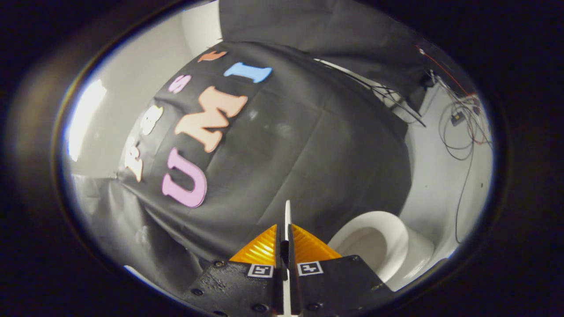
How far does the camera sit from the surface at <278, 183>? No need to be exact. 529 mm
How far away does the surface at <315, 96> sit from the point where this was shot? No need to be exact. 553 mm
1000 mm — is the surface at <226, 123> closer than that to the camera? yes
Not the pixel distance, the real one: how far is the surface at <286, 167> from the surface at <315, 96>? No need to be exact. 377 mm
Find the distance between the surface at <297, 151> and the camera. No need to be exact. 537 mm
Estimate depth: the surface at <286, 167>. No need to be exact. 534 mm
